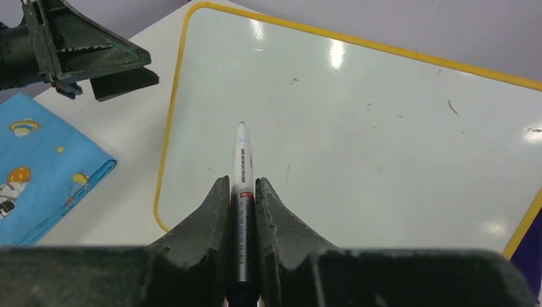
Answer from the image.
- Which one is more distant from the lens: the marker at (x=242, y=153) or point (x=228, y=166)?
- Point (x=228, y=166) sits farther back.
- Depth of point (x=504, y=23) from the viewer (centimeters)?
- 52.7 cm.
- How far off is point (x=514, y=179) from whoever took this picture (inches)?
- About 10.6 in from the camera.
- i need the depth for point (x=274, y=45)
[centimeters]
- It's about 32.2 cm away.
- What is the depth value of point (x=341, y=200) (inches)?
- Maybe 13.0 in.
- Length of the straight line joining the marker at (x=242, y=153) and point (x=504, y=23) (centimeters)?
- 53.7 cm or so.
